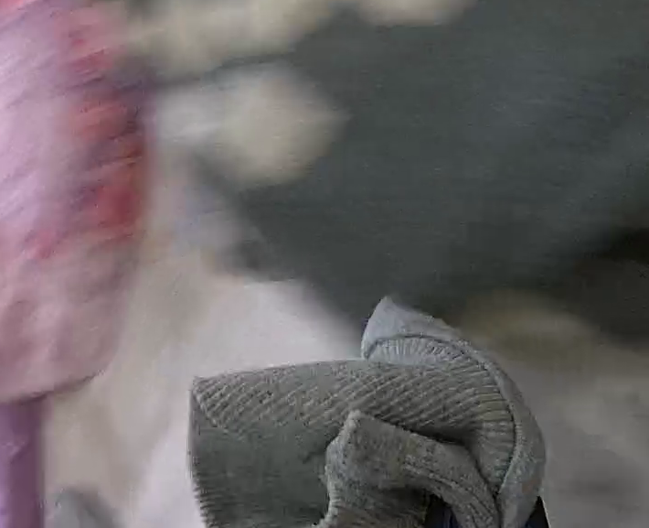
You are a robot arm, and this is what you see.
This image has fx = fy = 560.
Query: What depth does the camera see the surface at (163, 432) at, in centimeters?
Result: 54.2
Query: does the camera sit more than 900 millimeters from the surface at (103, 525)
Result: no
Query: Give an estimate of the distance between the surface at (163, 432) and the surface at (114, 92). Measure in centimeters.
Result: 33.2
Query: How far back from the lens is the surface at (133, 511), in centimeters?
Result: 58.3
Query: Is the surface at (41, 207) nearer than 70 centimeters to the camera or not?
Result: yes
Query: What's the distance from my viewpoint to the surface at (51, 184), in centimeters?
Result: 54.9
